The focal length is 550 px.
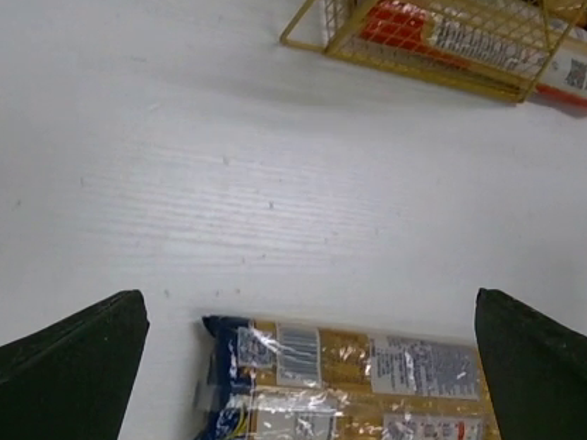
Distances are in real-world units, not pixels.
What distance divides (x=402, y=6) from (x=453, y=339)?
0.251 meters

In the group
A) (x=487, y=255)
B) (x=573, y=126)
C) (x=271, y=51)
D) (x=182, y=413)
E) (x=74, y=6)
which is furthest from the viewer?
(x=573, y=126)

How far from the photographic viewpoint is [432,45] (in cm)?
43.3

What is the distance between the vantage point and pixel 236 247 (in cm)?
35.2

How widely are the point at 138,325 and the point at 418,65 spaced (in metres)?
0.363

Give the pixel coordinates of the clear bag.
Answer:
[346,387]

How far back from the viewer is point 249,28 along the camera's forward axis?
394 millimetres

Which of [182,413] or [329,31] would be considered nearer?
[182,413]

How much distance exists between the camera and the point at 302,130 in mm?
393

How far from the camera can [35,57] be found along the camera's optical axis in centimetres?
33.0

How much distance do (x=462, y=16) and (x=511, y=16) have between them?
60 mm

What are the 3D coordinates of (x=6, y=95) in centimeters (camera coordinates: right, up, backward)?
(-15.9, 6.9, -31.8)

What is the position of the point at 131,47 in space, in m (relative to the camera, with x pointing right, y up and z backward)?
(-0.101, 0.108, -0.355)

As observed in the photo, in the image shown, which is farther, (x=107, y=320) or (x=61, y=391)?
(x=107, y=320)

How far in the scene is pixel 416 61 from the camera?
446 millimetres

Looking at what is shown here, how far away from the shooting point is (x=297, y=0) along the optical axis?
1.369ft

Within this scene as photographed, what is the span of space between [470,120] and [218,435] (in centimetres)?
32.4

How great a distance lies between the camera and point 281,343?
32.7 cm
